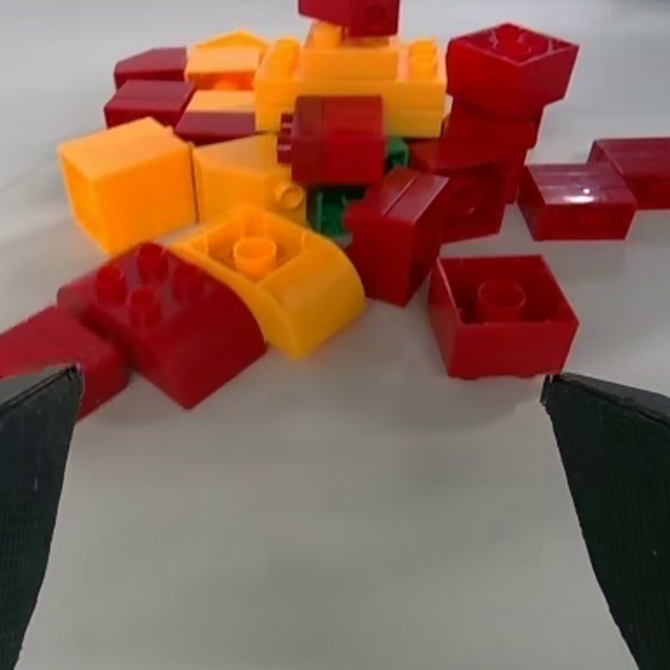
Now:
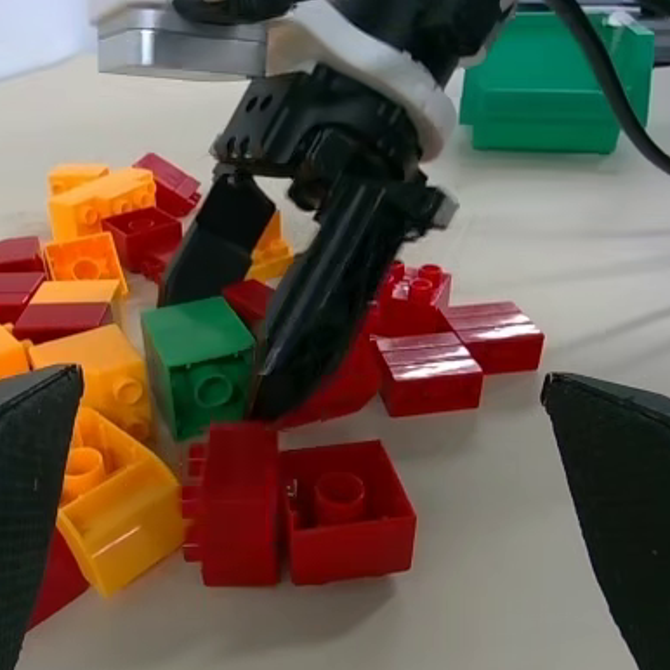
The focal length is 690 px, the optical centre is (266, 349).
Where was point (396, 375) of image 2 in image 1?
[546, 200]
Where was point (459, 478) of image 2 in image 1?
[610, 300]
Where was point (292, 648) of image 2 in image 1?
[450, 427]
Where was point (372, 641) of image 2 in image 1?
[524, 428]
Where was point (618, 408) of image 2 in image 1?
on the gripper
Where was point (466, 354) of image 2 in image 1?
[621, 186]
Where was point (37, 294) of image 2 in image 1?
[191, 101]
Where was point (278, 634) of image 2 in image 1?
[437, 415]
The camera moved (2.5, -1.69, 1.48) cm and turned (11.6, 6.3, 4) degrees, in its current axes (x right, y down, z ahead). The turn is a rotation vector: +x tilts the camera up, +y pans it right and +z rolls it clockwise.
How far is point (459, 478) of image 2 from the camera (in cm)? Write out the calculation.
In image 1: (610, 300)
Lens distortion: small
With the camera's turn undone = (610, 300) rotated by (-11.6, -6.3, -4) degrees = (521, 419)
Parallax in x = 521 − 459 = 62 px
Pixels from centre = 521 − 266 = 255 px
Depth = (focal length × move right − pixels from centre × move ahead) / parallax = (690 × 2.5 − 255 × 1.48) / 62 = (1725 − 377.4) / 62 = 1347.6 / 62 = 21.7 cm
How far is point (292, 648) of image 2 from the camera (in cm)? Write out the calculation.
In image 1: (450, 427)
Lens distortion: small
With the camera's turn undone = (450, 427) rotated by (-11.6, -6.3, -4) degrees = (387, 559)
Parallax in x = 387 − 292 = 95 px
Pixels from centre = 387 − 266 = 121 px
Depth = (focal length × move right − pixels from centre × move ahead) / parallax = (690 × 2.5 − 121 × 1.48) / 95 = (1725 − 179.08) / 95 = 1545.92 / 95 = 16.3 cm
